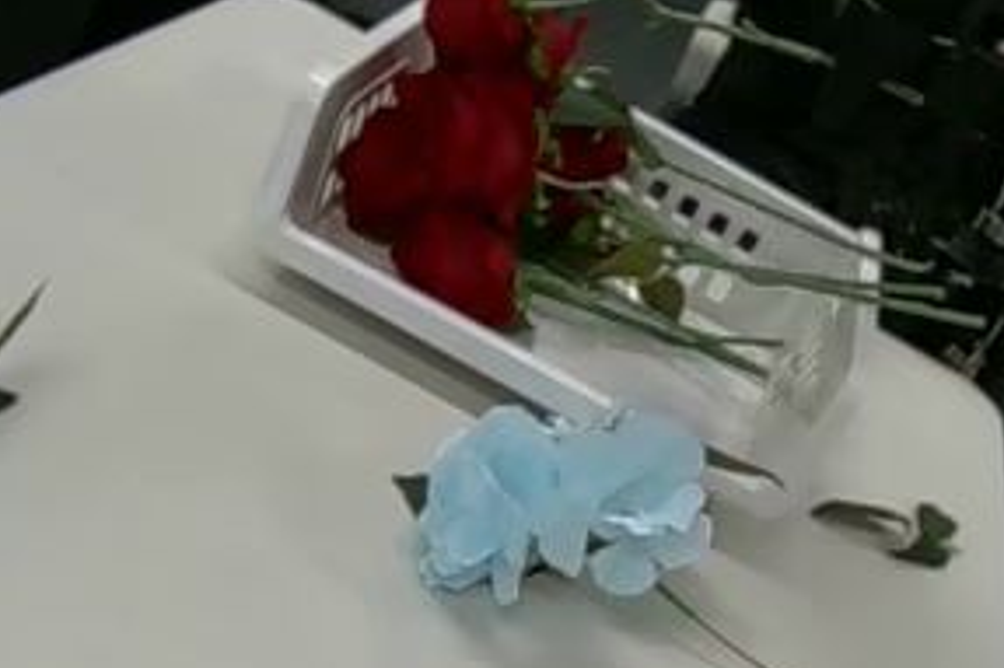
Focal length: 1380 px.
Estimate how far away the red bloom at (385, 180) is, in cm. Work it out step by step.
True size ~ 8.4 cm
Edge pixels: (381, 239), (392, 103)
Size in the image = sqrt((392 - 381)**2 + (239 - 103)**2) = 136 px
Distance = focal length * true size / size in the image = 1380 * 8.4 / 136 = 85.2 cm
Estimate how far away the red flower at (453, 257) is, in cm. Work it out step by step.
True size ~ 7.3 cm
Edge pixels: (406, 232), (511, 288)
Size in the image = sqrt((511 - 406)**2 + (288 - 232)**2) = 119 px
Distance = focal length * true size / size in the image = 1380 * 7.3 / 119 = 84.7 cm
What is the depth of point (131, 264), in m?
0.78
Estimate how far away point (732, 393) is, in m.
0.95
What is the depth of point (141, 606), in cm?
58.9
